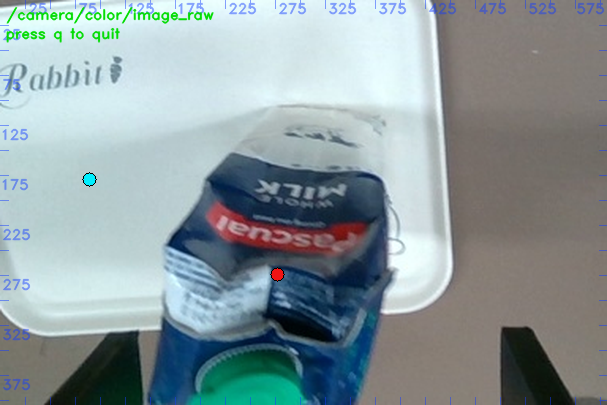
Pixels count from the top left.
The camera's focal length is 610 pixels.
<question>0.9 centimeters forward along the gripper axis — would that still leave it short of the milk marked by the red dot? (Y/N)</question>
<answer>Y.</answer>
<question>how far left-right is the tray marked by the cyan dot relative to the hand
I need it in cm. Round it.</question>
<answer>Left: 16 centimeters.</answer>
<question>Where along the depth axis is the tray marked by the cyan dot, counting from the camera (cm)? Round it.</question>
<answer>Around 38 centimeters.</answer>
